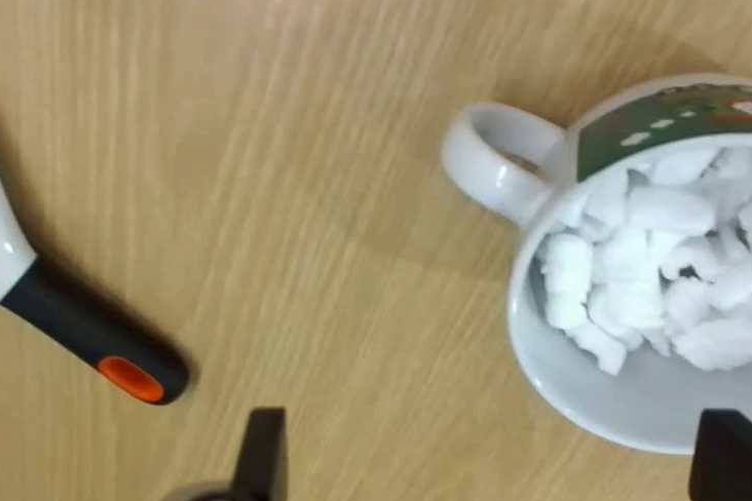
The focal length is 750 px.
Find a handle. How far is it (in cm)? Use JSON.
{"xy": [49, 300], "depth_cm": 37.5}
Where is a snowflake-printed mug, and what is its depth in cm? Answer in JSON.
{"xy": [707, 110], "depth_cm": 22.0}
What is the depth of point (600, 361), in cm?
29.1
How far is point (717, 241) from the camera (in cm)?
27.3
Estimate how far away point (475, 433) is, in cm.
40.8
